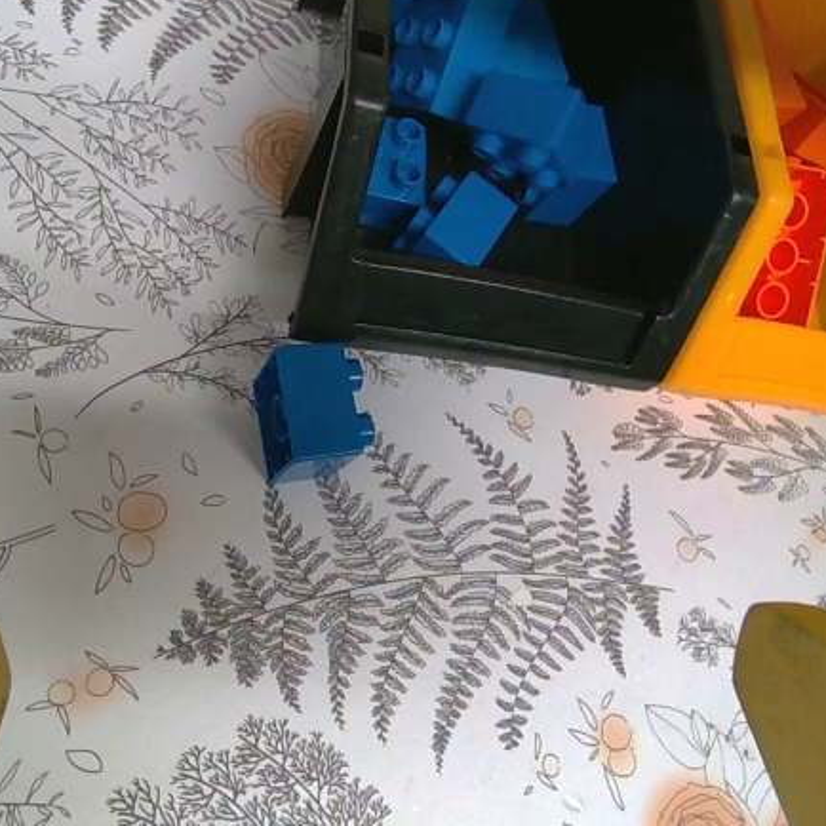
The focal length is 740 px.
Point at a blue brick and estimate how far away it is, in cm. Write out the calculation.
Position in the image: (311, 412)
Opposite edges: (297, 343), (322, 460)
Apparent size = √((322 - 297)² + (460 - 343)²) = 120 px
Physical size ≈ 3.2 cm
Distance from the camera = focal length · physical size / apparent size = 740 · 3.2 / 120 = 19.7 cm
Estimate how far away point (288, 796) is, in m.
0.189
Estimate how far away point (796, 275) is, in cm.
26.5
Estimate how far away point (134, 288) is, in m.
0.221
